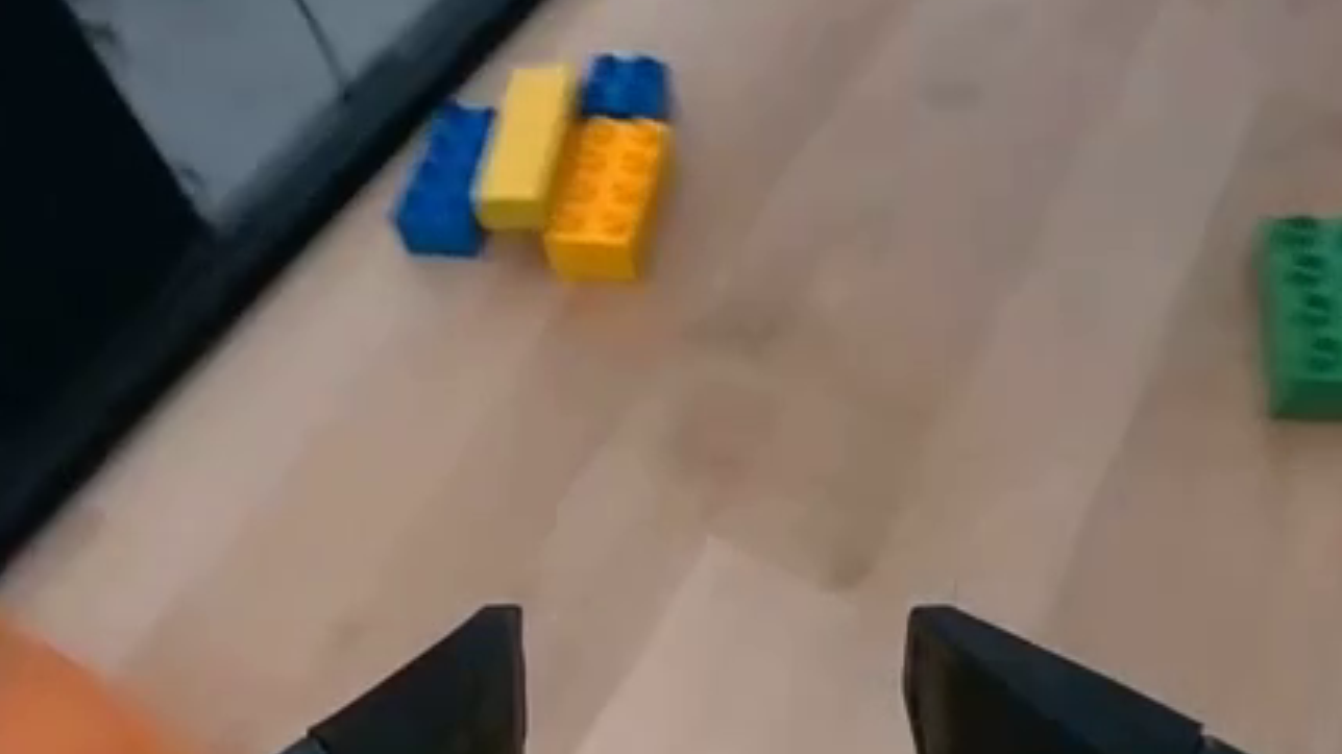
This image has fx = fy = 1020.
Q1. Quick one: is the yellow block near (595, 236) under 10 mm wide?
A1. No

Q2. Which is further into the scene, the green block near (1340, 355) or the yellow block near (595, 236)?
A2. The yellow block

